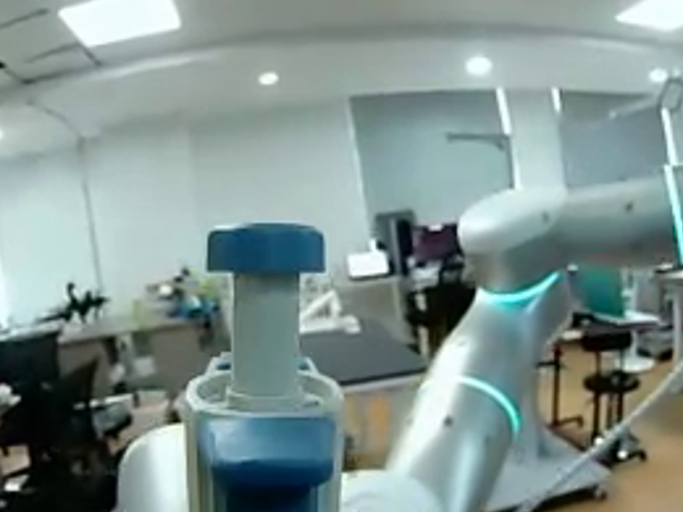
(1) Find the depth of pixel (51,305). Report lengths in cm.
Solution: 491.7 centimeters
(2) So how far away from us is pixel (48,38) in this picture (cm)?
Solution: 277.3 centimeters
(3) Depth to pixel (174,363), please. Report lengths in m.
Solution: 3.765 meters
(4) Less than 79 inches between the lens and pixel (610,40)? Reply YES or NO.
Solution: NO
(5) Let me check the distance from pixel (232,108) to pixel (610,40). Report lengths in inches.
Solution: 137.5 inches
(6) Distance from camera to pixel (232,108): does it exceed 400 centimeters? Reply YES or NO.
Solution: YES
